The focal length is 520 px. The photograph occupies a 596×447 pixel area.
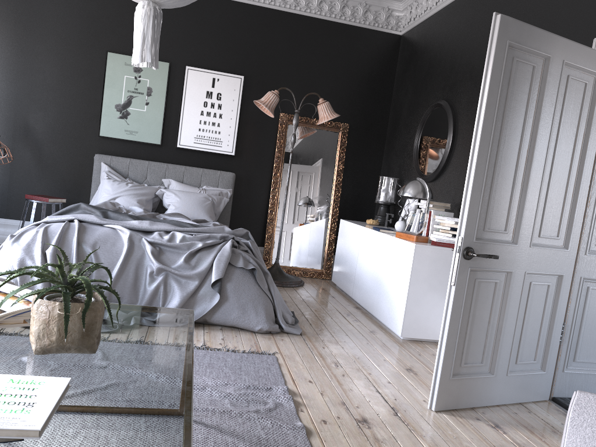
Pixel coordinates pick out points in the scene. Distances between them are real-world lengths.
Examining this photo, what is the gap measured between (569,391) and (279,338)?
217 cm

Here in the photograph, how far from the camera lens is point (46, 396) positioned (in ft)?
4.43

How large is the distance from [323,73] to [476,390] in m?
5.05

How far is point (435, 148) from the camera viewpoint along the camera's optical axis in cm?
574

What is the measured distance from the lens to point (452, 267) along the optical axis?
3.08 m

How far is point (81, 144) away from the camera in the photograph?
662 cm

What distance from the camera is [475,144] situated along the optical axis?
3014 millimetres

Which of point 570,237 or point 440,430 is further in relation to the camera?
point 570,237

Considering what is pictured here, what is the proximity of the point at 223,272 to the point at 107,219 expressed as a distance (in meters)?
1.28

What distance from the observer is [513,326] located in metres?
3.34

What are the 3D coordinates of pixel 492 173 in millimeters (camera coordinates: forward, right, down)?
(3095, 1168, -360)

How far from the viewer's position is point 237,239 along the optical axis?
462 cm

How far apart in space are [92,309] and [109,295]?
96.2 inches

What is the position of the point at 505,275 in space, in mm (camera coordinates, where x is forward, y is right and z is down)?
(3269, 1314, 261)

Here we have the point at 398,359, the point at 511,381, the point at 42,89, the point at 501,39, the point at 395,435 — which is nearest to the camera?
the point at 395,435

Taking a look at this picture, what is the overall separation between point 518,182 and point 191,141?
4654mm

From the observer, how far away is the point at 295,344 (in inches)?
161

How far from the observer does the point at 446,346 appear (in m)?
3.11

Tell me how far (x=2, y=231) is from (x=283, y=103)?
3982mm

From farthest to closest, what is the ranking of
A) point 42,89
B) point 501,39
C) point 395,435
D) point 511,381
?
point 42,89
point 511,381
point 501,39
point 395,435

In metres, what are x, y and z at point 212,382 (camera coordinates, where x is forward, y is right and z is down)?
(3.10, -0.51, 0.89)

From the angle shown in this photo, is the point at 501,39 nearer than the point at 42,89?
Yes

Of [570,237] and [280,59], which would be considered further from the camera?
[280,59]
